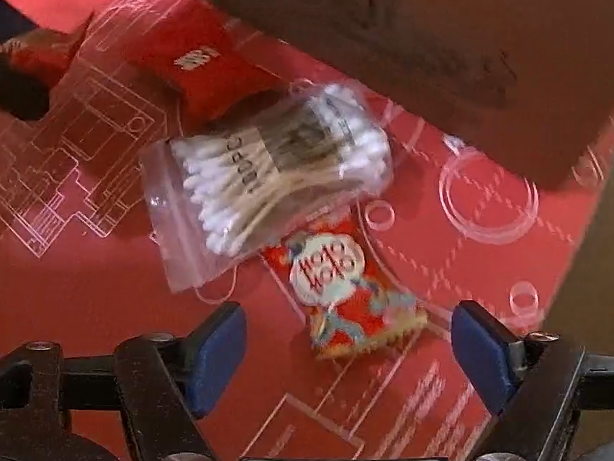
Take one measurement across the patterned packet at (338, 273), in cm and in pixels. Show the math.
Physical size ≈ 5.2 cm
Opposite edges: (311, 222), (378, 346)
Apparent size = √((378 − 311)² + (346 − 222)²) = 141 px
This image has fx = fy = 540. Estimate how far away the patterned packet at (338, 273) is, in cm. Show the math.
Depth = focal length × physical size / apparent size = 540 × 5.2 / 141 = 19.9 cm
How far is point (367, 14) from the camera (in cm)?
19.5
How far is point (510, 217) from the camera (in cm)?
21.1
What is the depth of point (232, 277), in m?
0.202
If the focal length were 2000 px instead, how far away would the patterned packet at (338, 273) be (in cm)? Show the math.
Depth = focal length × physical size / apparent size = 2000 × 5.2 / 141 = 73.8 cm
